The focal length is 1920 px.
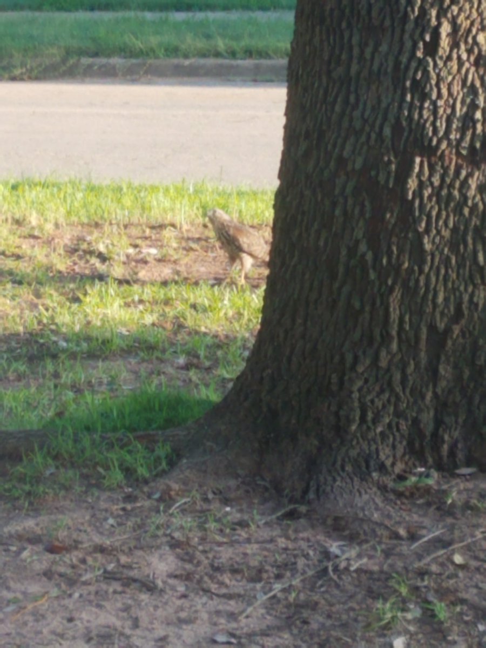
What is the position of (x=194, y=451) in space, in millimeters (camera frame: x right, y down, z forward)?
(-192, 506, 7621)

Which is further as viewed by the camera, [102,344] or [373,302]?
[102,344]

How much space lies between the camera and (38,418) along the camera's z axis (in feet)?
30.3

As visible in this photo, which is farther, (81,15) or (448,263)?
(81,15)

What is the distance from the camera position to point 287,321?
723 centimetres

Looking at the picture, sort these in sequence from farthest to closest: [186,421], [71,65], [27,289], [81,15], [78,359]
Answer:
[81,15] > [71,65] > [27,289] > [78,359] > [186,421]

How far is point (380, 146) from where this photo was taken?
6516mm

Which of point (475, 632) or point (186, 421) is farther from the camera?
point (186, 421)

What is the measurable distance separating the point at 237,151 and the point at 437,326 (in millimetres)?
14258

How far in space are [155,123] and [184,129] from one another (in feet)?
2.81

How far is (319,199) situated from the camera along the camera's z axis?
22.4 ft

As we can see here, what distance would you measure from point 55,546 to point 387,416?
1.28 m

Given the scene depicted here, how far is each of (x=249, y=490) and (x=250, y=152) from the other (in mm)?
13725

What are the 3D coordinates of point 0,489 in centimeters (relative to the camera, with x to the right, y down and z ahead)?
(-97, 66, 765)

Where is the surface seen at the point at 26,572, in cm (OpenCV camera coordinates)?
(-74, 85, 657)

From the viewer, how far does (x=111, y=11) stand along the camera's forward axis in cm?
3991

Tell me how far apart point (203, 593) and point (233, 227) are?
7.01 m

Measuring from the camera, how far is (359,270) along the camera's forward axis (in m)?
6.77

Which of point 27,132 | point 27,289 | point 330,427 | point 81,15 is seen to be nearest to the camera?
point 330,427

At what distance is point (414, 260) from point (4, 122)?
17785 millimetres

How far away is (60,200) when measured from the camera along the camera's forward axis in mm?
15836

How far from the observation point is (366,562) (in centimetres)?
640

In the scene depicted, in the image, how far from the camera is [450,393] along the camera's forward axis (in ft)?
22.7
